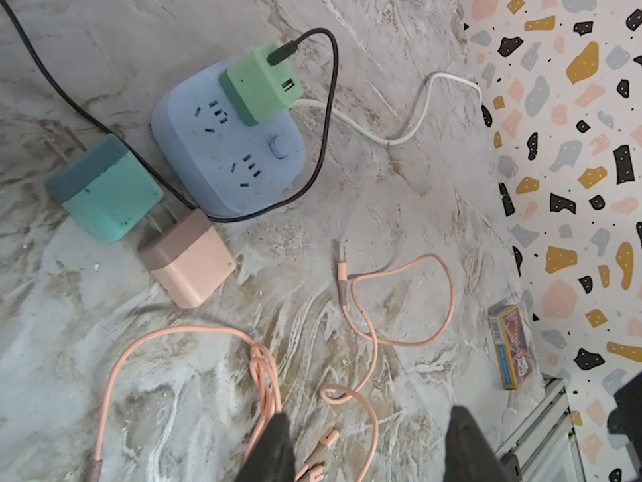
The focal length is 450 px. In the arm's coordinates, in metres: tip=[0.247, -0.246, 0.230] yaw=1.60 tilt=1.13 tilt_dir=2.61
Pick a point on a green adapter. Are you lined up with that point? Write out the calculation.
Green adapter: at (263, 91)
Where the gripper would land if lowered vertically: (44, 407)
Offset right in the image ~ 0.063 m
Offset up in the image ~ 0.177 m
Image right, in the arm's axes = (cos(yaw), sin(yaw)) = (cos(1.60), sin(1.60)) = (-0.029, 1.000)
Image up, in the arm's axes = (-sin(yaw), cos(yaw)) = (-1.000, -0.029)
Move = offset right * image right + offset up * image up = 0.063 * (-0.029, 1.000) + 0.177 * (-1.000, -0.029) = (-0.179, 0.058) m
Goal = tip + move = (0.247, -0.246) + (-0.179, 0.058) = (0.068, -0.188) m
Length of the move = sqrt((-0.179)**2 + 0.058**2) = 0.188 m
Lined up (within 0.02 m)? 0.188 >= 0.02, so no
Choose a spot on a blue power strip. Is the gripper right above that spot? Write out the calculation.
Blue power strip: at (191, 154)
Where the gripper would land if lowered vertically: (44, 407)
Offset right in the image ~ 0.039 m
Offset up in the image ~ 0.137 m
Image right, in the arm's axes = (cos(yaw), sin(yaw)) = (cos(1.60), sin(1.60)) = (-0.029, 1.000)
Image up, in the arm's axes = (-sin(yaw), cos(yaw)) = (-1.000, -0.029)
Move = offset right * image right + offset up * image up = 0.039 * (-0.029, 1.000) + 0.137 * (-1.000, -0.029) = (-0.138, 0.035) m
Goal = tip + move = (0.247, -0.246) + (-0.138, 0.035) = (0.109, -0.211) m
Length of the move = sqrt((-0.138)**2 + 0.035**2) = 0.142 m
Lined up (within 0.02 m)? 0.142 >= 0.02, so no
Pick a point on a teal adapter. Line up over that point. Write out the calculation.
Teal adapter: at (103, 187)
Where the gripper would land if lowered vertically: (44, 407)
Offset right in the image ~ -0.005 m (measured in the arm's xy plane; from this camera angle, the point appears right of the landing spot)
Offset up in the image ~ 0.103 m
Image right, in the arm's axes = (cos(yaw), sin(yaw)) = (cos(1.60), sin(1.60)) = (-0.029, 1.000)
Image up, in the arm's axes = (-sin(yaw), cos(yaw)) = (-1.000, -0.029)
Move = offset right * image right + offset up * image up = -0.005 * (-0.029, 1.000) + 0.103 * (-1.000, -0.029) = (-0.103, -0.008) m
Goal = tip + move = (0.247, -0.246) + (-0.103, -0.008) = (0.144, -0.254) m
Length of the move = sqrt((-0.103)**2 + (-0.008)**2) = 0.103 m
Lined up already (within 0.02 m)? 0.103 >= 0.02, so no
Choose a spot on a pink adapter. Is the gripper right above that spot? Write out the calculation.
Pink adapter: at (187, 259)
Where the gripper would land if lowered vertically: (44, 407)
Offset right in the image ~ 0.049 m
Offset up in the image ~ 0.075 m
Image right, in the arm's axes = (cos(yaw), sin(yaw)) = (cos(1.60), sin(1.60)) = (-0.029, 1.000)
Image up, in the arm's axes = (-sin(yaw), cos(yaw)) = (-1.000, -0.029)
Move = offset right * image right + offset up * image up = 0.049 * (-0.029, 1.000) + 0.075 * (-1.000, -0.029) = (-0.076, 0.047) m
Goal = tip + move = (0.247, -0.246) + (-0.076, 0.047) = (0.171, -0.199) m
Length of the move = sqrt((-0.076)**2 + 0.047**2) = 0.089 m
Lined up (within 0.02 m)? 0.089 >= 0.02, so no
